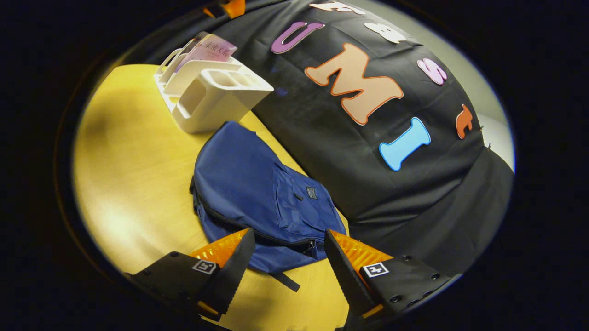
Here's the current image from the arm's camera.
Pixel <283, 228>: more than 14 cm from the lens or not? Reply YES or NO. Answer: YES
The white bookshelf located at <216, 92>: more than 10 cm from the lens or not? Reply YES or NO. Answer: YES
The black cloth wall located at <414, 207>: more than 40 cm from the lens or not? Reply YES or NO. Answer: YES
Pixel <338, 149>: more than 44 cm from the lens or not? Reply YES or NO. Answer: YES
